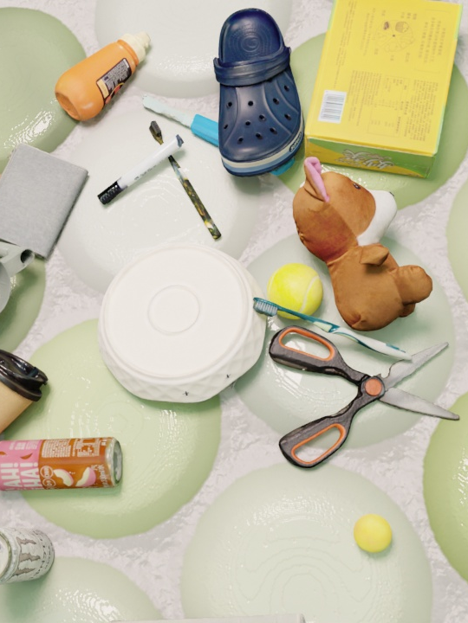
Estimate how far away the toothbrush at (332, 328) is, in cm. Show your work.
Edge pixels: (254, 303), (411, 358)
Real span across the view ~ 18.7 cm
Apparent span = sqrt((411 - 254)**2 + (358 - 303)**2) = 166 px
Focal length ~ 800 px
Depth = focal length * real span / apparent span = 800 * 18.7 / 166 = 90.1 cm
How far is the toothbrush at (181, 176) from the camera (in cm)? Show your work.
Edge pixels: (150, 122), (219, 240)
Real span across the view ~ 17.4 cm
Apparent span = sqrt((219 - 150)**2 + (240 - 122)**2) = 137 px
Depth = focal length * real span / apparent span = 800 * 17.4 / 137 = 101.6 cm
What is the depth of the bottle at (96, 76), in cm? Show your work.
Edge pixels: (146, 33), (66, 113)
Real span across the view ~ 14.9 cm
Apparent span = sqrt((146 - 66)**2 + (113 - 33)**2) = 113 px
Depth = focal length * real span / apparent span = 800 * 14.9 / 113 = 105.5 cm
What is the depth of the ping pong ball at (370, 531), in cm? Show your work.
Edge pixels: (372, 513), (372, 554)
Real span across the view ~ 4.3 cm
Apparent span = 554 - 513 = 41 px
Depth = focal length * real span / apparent span = 800 * 4.3 / 41 = 83.9 cm
